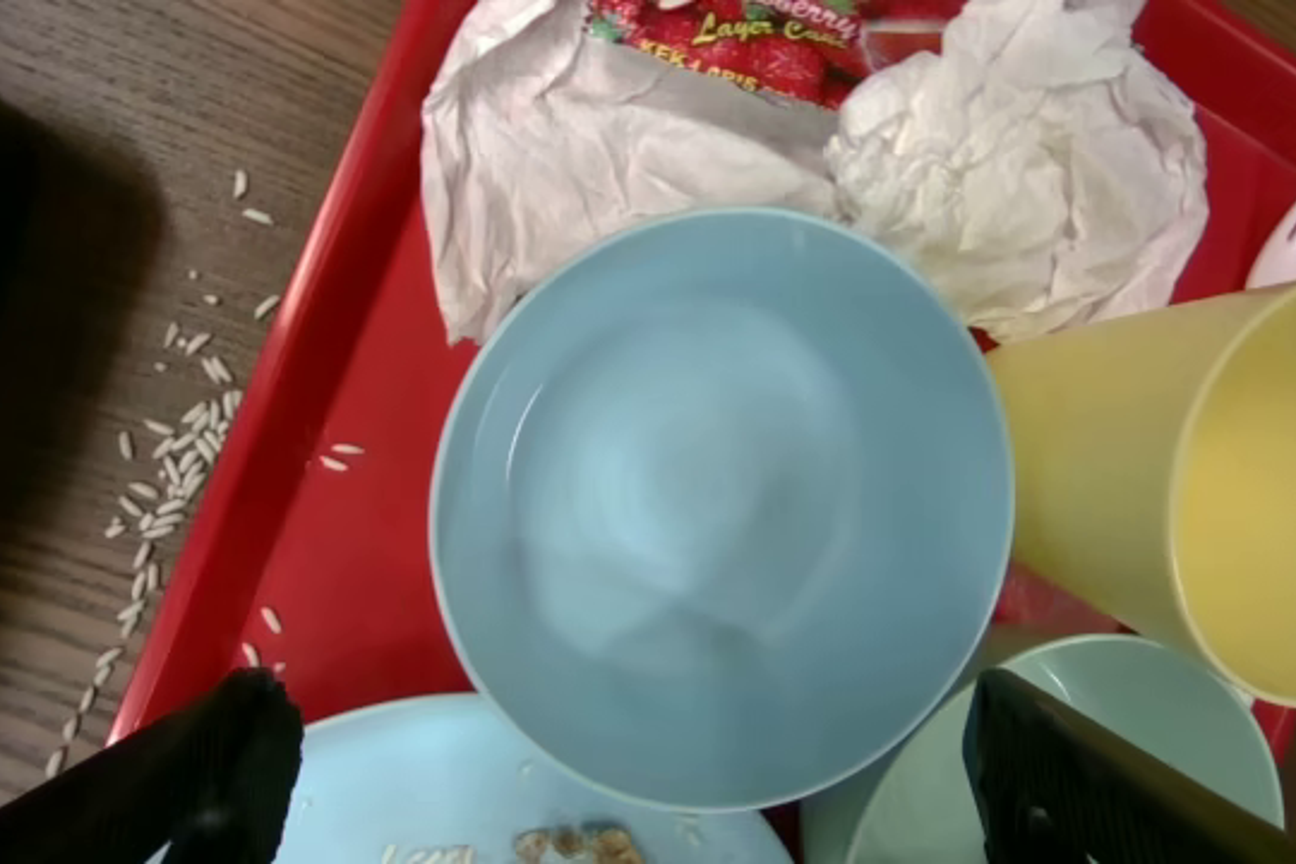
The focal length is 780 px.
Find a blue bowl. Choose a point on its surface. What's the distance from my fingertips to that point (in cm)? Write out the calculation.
Where the fingertips would meet: at (624, 709), depth ≈ 9.5 cm
Blue bowl: at (718, 502), depth ≈ 19.7 cm
Ahead = object depth - fingertip depth = 19.7 - 9.5 = 10.2 cm
Right of the fingertips ≈ 2.3 cm
Down from the fingertips ≈ -1.6 cm
Total distance = sqrt(ahead^2 + right^2 + down^2) = sqrt(10.2^2 + 2.3^2 + (-1.6)^2) = 10.6 cm
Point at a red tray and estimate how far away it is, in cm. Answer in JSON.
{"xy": [354, 361], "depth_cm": 17.9}
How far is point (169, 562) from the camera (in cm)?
17.8
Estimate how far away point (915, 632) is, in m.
0.175
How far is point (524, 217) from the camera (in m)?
0.178
